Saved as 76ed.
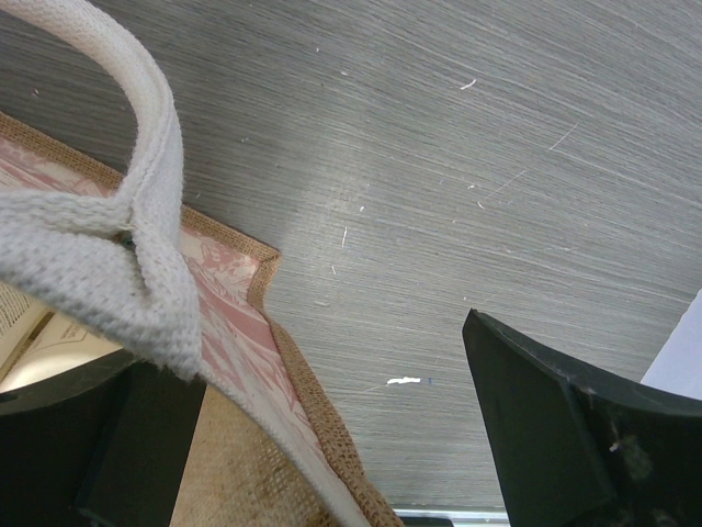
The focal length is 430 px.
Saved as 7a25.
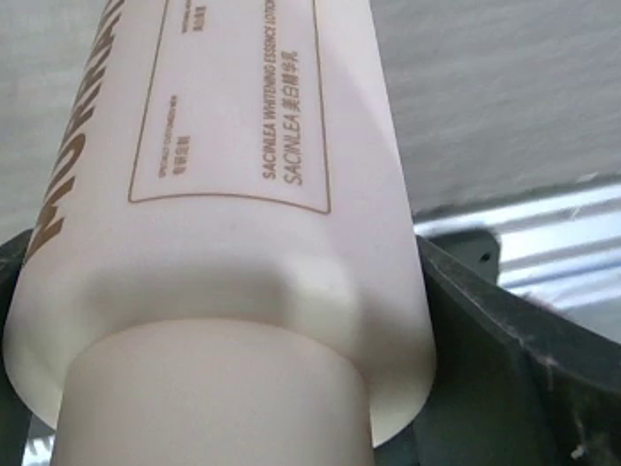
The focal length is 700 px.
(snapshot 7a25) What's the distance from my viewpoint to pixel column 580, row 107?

0.381 m.

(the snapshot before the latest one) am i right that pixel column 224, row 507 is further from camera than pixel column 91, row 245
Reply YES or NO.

YES.

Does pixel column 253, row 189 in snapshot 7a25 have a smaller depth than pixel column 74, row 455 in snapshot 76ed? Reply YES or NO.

NO.

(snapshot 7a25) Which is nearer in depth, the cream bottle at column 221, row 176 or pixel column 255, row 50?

The cream bottle at column 221, row 176.

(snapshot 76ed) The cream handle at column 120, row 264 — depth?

0.070 m.

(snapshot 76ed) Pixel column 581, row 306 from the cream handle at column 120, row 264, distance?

0.425 m.

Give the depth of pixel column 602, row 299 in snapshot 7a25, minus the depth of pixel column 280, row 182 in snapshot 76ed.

0.183 m.

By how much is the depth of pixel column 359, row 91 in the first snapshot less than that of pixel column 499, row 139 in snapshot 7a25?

0.097 m.

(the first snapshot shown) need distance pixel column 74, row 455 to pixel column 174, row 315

0.033 m.

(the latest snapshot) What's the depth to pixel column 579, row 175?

0.409 m.

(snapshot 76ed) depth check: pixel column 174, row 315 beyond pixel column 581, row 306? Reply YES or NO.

NO.

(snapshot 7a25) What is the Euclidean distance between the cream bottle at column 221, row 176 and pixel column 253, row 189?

0.005 m.

